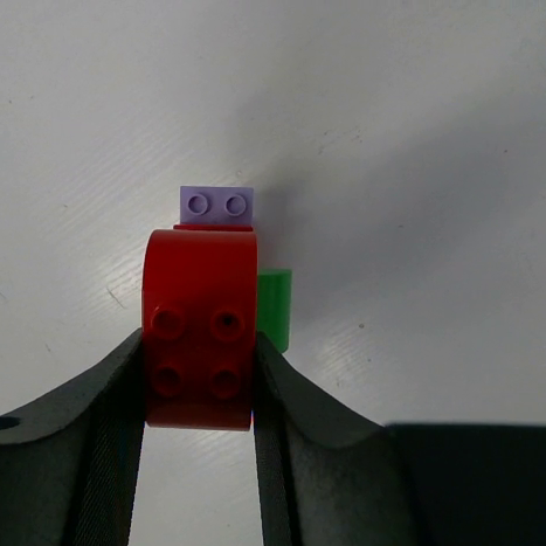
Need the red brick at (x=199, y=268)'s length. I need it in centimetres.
5.7 cm
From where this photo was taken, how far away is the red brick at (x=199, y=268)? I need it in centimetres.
12.7 cm
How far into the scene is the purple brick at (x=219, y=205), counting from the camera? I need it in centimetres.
19.4 cm
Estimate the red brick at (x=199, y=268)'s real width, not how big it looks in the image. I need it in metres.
0.031 m
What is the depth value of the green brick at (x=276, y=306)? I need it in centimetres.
17.3 cm
